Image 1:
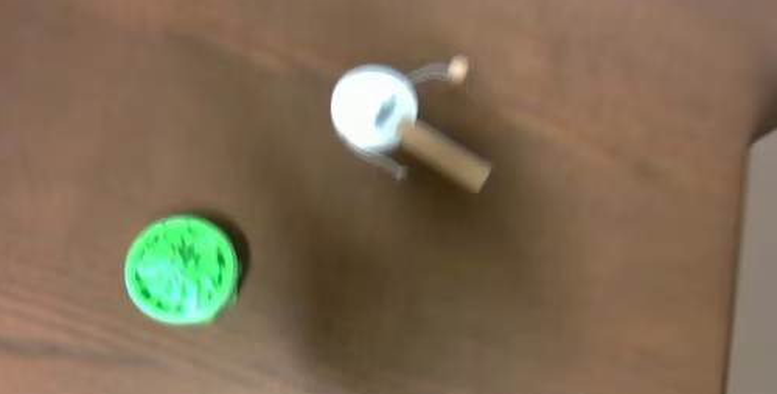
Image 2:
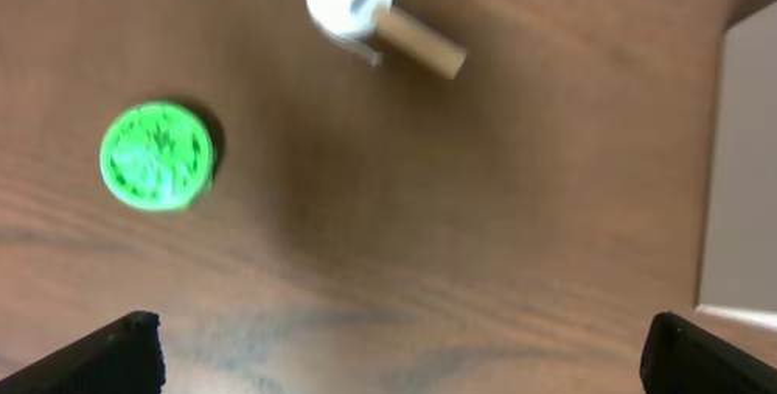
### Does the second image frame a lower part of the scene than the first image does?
yes

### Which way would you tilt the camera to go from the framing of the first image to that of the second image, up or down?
down

